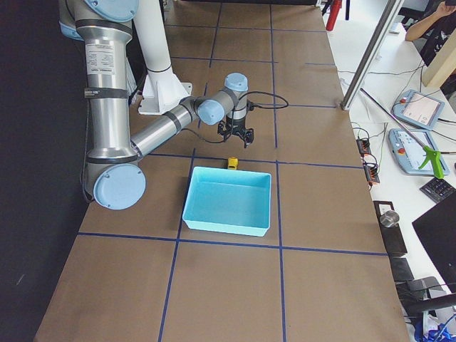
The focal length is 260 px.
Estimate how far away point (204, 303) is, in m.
0.897
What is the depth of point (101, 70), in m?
0.576
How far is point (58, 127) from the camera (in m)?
0.995
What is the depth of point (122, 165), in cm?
60.5
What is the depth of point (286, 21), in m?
2.001
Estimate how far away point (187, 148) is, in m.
1.288
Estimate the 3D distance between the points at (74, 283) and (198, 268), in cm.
44.0
